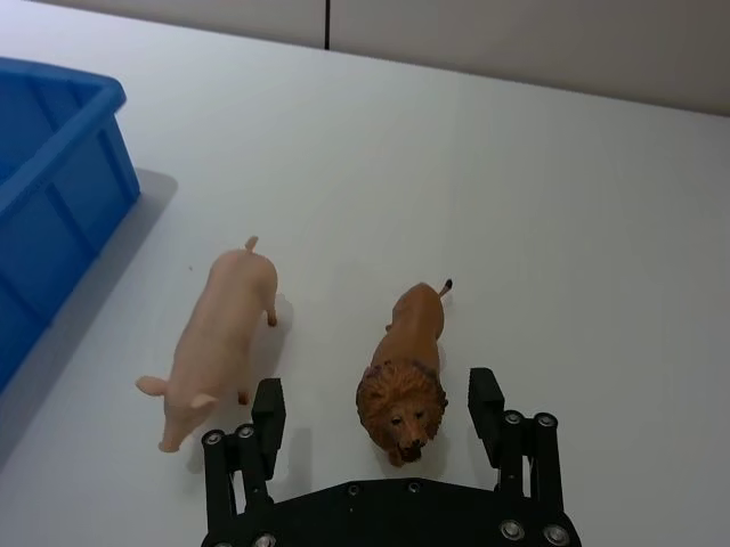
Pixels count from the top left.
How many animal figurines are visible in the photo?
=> There are two animal figurines visible.
Would you say the pale pink pig doll seen at 217,336 lies more than 290 mm from where the camera is? (yes/no)
=> No
In this image, which is closer: the surface at 108,184 or the surface at 509,27?
=> The surface at 108,184
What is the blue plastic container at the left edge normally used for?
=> It is normally used for storing or carrying items.
What depth does the camera see the surface at 346,313 at in mm? A rough figure will do.
=> Around 245 mm
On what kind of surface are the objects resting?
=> A smooth, plain white surface.
If I'm looking through this camera, how far away is the surface at 508,168 in mm? A rough figure will do.
=> Around 336 mm
